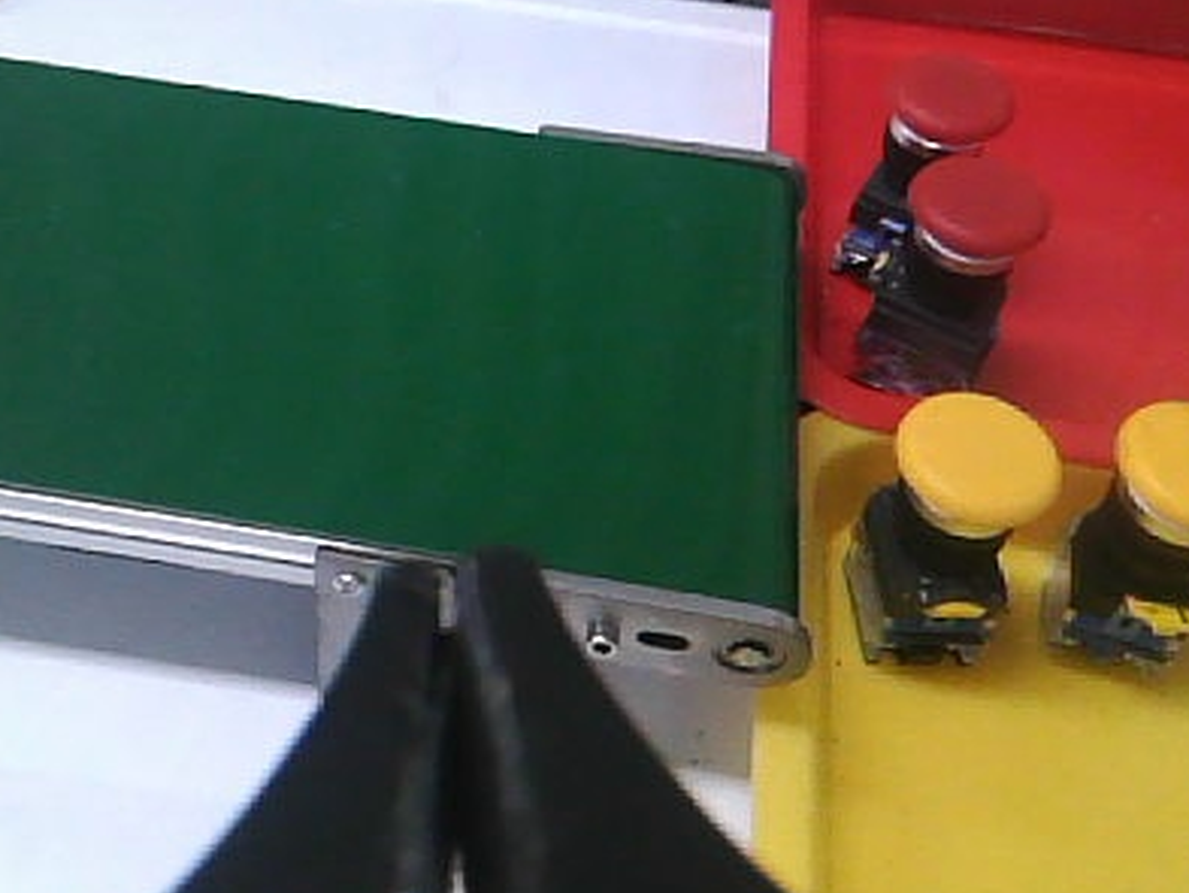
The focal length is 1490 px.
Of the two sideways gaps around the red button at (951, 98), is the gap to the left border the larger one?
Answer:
yes
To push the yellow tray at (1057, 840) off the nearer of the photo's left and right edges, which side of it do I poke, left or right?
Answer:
left
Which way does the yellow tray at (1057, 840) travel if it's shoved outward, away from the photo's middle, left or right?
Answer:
right
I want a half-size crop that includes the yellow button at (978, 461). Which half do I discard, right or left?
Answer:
left
